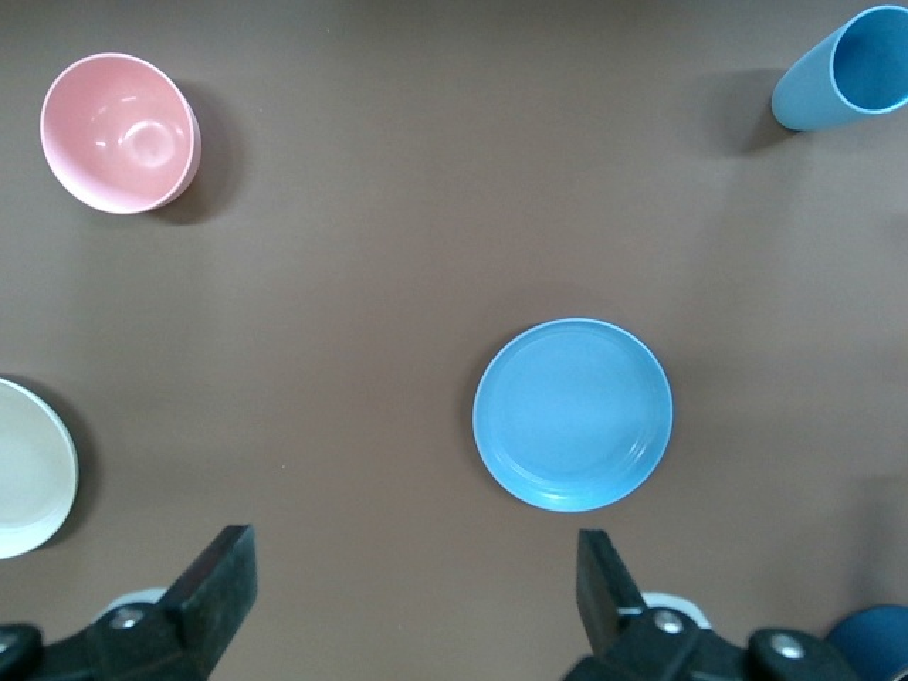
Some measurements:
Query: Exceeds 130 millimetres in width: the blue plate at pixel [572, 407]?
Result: Yes.
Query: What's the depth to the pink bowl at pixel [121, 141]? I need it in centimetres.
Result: Roughly 52.3 centimetres.
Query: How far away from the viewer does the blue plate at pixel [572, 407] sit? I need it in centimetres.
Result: Roughly 56.4 centimetres.
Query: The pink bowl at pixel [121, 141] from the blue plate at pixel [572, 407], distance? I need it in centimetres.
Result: Roughly 51.4 centimetres.
